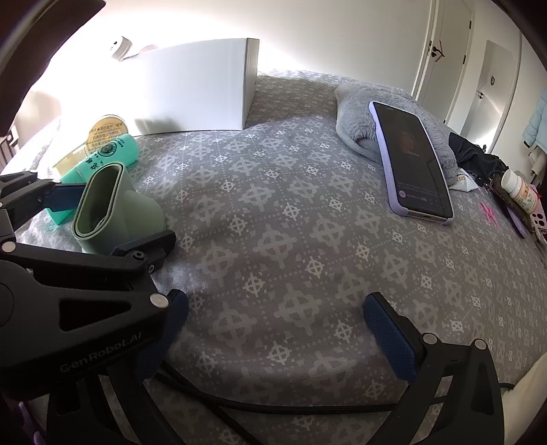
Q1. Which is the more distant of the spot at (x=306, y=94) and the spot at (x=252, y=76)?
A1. spot at (x=306, y=94)

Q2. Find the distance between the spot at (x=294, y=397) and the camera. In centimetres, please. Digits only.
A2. 7.5

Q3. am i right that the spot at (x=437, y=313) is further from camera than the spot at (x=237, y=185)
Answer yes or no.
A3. no

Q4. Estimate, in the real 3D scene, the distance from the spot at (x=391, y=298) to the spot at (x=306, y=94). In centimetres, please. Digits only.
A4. 39.3

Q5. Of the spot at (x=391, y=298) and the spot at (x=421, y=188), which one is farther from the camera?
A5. spot at (x=421, y=188)

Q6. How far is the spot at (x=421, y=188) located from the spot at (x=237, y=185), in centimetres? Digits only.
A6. 17.1

